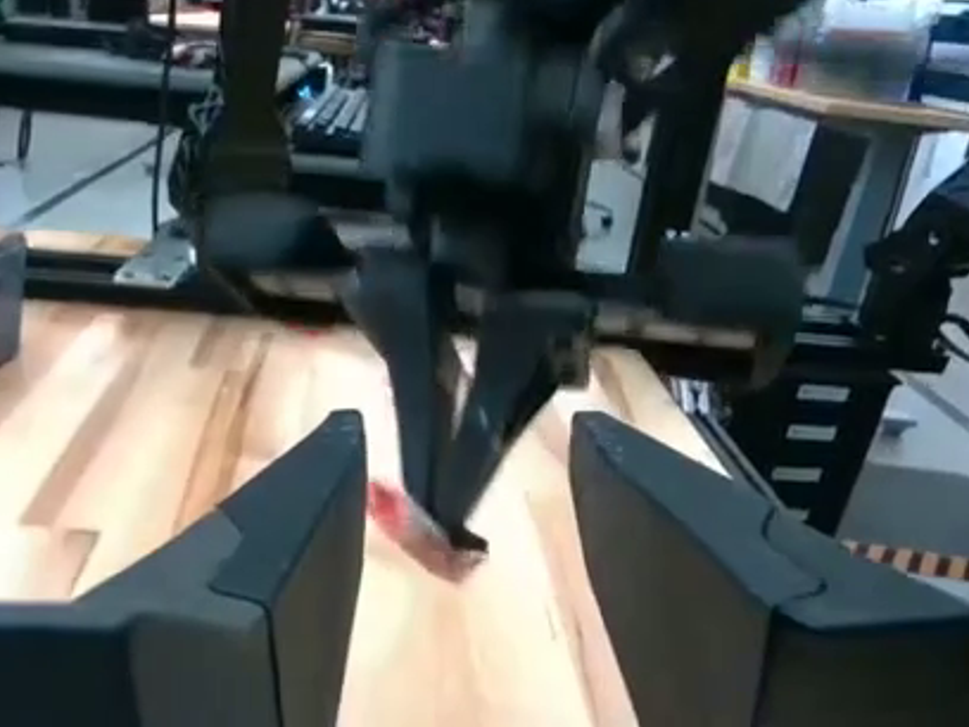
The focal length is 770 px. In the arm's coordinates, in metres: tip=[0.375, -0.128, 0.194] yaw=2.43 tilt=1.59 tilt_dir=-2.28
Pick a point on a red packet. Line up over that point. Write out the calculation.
Red packet: at (438, 559)
Going straight down, the gripper lands: below the picture
Error right in the picture ≈ 0.012 m
Error up in the picture ≈ 0.088 m
Picture right, in the arm's axes = (cos(yaw), sin(yaw)) = (cos(2.43), sin(2.43)) = (-0.757, 0.653)
Picture up, in the arm's axes = (-sin(yaw), cos(yaw)) = (-0.653, -0.757)
Move = error right × picture right + error up × picture up = 0.012 × (-0.757, 0.653) + 0.088 × (-0.653, -0.757) = (-0.067, -0.059) m
New position = tip + move = (0.375, -0.128) + (-0.067, -0.059) = (0.308, -0.187) m
Distance to move = √((-0.067)² + (-0.059)²) = 0.089 m
Lined up before the move (within 0.02 m)? 0.089 ≥ 0.02, so no
